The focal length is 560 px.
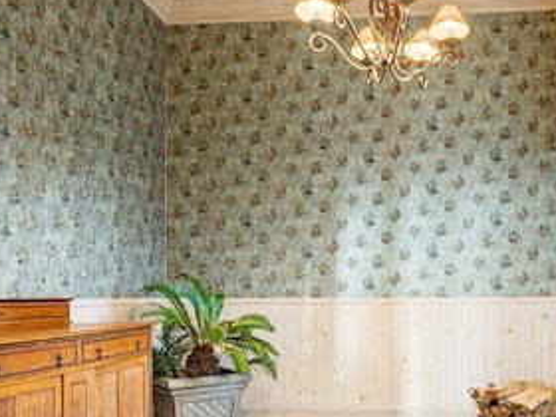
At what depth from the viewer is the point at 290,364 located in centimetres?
462

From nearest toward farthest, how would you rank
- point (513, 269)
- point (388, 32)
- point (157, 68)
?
point (388, 32) → point (513, 269) → point (157, 68)

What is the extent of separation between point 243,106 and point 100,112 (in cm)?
121

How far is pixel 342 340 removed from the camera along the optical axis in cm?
455

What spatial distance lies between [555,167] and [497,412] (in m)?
2.02

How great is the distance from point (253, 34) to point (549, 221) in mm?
2922

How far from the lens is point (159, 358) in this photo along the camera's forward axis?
4.14 m

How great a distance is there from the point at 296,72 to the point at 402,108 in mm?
934

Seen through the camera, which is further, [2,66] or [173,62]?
[173,62]

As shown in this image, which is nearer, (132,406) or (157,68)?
(132,406)

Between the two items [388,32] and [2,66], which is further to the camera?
[2,66]

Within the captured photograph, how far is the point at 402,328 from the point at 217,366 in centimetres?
150

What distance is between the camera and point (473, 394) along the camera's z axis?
4059 mm

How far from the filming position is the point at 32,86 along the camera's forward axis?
3620 mm

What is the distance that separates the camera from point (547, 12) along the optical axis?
4.52 metres

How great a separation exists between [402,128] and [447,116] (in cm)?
39

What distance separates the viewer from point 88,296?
3.93m

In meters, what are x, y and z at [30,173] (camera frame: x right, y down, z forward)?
(-1.34, -0.16, 3.54)

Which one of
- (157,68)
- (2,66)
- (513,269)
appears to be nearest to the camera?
(2,66)

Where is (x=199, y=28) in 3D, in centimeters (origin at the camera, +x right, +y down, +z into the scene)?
(-60, -148, 522)

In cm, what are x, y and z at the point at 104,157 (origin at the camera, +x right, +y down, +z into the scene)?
(-114, -31, 424)

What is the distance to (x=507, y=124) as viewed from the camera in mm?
4462

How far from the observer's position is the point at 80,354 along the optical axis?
9.37ft
